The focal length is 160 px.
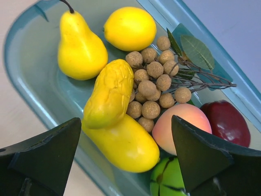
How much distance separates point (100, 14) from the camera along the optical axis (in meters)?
0.289

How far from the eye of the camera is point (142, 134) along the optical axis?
0.683 ft

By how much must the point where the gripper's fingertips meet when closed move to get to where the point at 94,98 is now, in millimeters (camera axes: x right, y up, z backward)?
(-34, 20, -22)

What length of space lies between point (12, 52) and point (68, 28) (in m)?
0.064

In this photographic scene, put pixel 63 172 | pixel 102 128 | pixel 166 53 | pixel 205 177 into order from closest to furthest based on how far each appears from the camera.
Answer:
pixel 205 177 → pixel 63 172 → pixel 102 128 → pixel 166 53

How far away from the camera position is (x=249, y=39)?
246mm

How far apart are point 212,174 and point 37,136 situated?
3.89 inches

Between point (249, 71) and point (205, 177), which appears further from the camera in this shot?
point (249, 71)

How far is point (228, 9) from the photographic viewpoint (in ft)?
0.790

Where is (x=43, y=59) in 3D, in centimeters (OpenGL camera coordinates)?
(-13.9, 6.2, -25.2)

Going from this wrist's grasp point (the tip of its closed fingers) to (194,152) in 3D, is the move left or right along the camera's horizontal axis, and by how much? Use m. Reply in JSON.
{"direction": "right", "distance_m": 0.043}

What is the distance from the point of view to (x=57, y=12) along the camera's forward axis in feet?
0.893

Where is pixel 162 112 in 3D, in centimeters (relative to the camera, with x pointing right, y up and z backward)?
(4.6, -2.0, -23.9)

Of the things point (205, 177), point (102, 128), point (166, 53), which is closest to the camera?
point (205, 177)

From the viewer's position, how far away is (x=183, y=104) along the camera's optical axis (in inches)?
8.54

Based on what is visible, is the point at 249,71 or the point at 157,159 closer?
the point at 157,159

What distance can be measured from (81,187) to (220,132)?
0.210 meters

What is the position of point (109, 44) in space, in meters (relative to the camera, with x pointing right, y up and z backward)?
(-0.037, 0.092, -0.272)

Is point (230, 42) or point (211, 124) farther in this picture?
point (230, 42)

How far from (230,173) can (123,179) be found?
21.3 cm

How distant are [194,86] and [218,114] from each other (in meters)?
0.053

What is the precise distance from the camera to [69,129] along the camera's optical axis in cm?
12.0

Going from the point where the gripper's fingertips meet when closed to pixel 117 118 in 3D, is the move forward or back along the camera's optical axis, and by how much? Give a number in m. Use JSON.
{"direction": "forward", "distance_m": 0.027}

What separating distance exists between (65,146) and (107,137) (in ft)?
0.287

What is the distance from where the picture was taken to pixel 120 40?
0.774 feet

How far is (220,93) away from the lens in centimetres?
29.9

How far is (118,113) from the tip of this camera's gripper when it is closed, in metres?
0.027
